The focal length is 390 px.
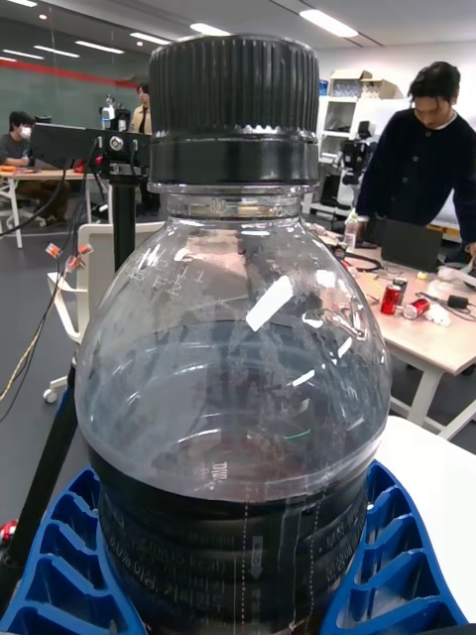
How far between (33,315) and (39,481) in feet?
7.749

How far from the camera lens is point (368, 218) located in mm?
2166

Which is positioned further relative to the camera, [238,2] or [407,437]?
[238,2]

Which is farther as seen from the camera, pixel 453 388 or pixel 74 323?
pixel 453 388

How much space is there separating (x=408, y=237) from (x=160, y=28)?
19.991ft

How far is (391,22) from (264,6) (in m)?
1.667

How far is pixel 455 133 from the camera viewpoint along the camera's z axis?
5.750 ft

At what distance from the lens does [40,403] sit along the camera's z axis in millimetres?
1918

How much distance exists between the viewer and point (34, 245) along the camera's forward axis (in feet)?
13.611

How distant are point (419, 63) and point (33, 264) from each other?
18.856 ft

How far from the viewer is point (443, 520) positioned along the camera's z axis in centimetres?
52.4

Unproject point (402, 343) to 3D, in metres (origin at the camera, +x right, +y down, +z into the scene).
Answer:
(0.517, 0.075, 1.211)

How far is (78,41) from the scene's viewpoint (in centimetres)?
557.7

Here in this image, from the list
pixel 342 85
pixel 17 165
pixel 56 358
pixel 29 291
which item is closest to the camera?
pixel 56 358

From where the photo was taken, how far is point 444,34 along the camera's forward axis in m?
5.157

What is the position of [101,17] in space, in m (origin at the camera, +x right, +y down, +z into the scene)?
(-1.967, -4.418, 5.640)

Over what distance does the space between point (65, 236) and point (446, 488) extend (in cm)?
475.0

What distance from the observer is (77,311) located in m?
1.623

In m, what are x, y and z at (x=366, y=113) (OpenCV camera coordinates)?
(1.916, -3.035, 5.695)

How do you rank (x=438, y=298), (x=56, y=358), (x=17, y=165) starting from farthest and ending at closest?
(x=17, y=165), (x=56, y=358), (x=438, y=298)

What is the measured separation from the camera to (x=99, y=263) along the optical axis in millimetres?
1556

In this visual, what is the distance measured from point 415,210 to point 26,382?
87.62 inches

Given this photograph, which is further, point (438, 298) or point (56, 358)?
point (56, 358)
